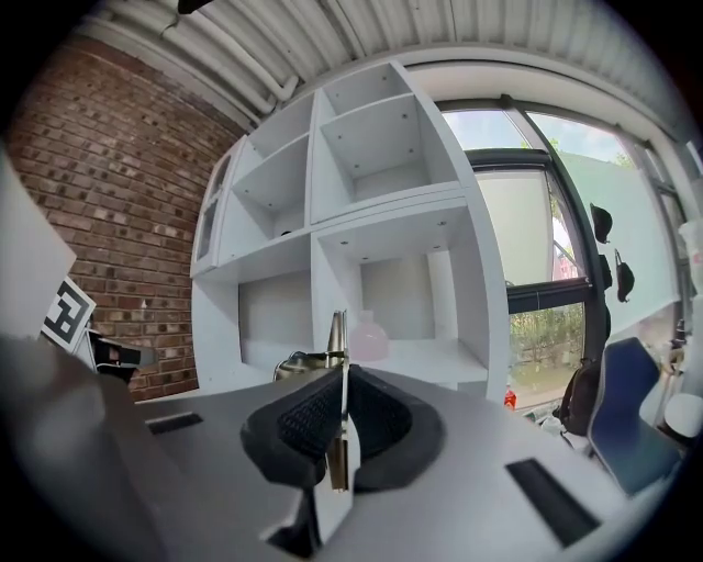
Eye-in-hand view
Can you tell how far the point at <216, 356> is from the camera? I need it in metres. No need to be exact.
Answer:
0.62 m.
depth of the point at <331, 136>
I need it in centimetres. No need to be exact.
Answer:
36 cm.
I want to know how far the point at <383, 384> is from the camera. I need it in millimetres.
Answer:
78 mm.
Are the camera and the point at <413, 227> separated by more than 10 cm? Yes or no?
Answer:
Yes.
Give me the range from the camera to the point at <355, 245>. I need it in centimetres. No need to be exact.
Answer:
34 cm.
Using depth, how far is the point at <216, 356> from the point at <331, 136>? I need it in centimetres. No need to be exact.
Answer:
97 cm.
